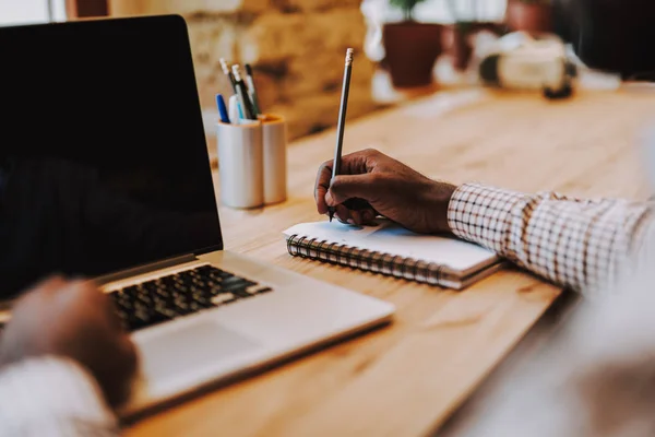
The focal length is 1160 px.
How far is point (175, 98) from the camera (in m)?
1.107
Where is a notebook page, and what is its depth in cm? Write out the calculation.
Position in the image: (397, 244)
Edge pixels: (288, 228), (496, 259)
Size in the image = sqrt((496 - 288)**2 + (259 - 228)**2) = 210 px
Actual size ~ 20.7 cm
Distance from the camera = focal length * actual size / size in the image = 1160 * 20.7 / 210 = 114.3 cm
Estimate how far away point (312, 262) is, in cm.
114.6
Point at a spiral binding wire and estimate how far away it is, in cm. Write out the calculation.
Position in the image: (366, 260)
Edge pixels: (287, 243), (443, 276)
Size in the image = sqrt((443 - 287)**2 + (276 - 243)**2) = 159 px
Actual size ~ 15.3 cm
Distance from the camera = focal length * actual size / size in the image = 1160 * 15.3 / 159 = 111.6 cm
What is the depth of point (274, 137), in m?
1.354
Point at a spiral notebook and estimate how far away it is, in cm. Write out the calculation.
Position in the image: (393, 252)
Edge pixels: (284, 233), (498, 268)
Size in the image = sqrt((498 - 284)**2 + (268 - 233)**2) = 217 px
Actual size ~ 21.0 cm
Distance from the camera = focal length * actual size / size in the image = 1160 * 21.0 / 217 = 112.3 cm
